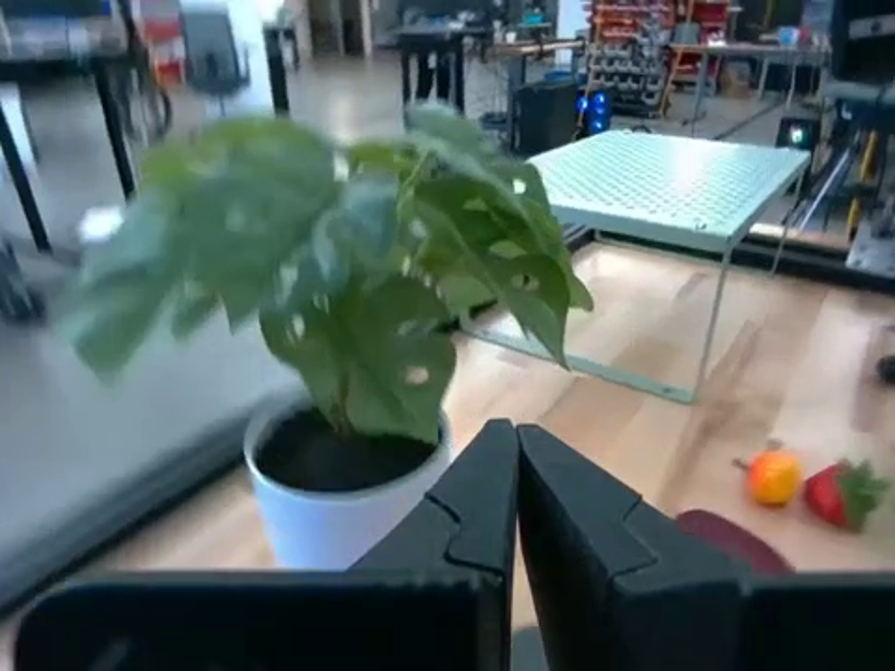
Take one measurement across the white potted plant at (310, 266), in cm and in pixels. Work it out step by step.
True span ≈ 12.8 cm
Edges: (187, 139), (441, 401)
Span in the image = √((441 − 187)² + (401 − 139)²) = 365 px
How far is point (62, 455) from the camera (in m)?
1.655
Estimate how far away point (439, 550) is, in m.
0.062
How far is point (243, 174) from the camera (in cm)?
19.7
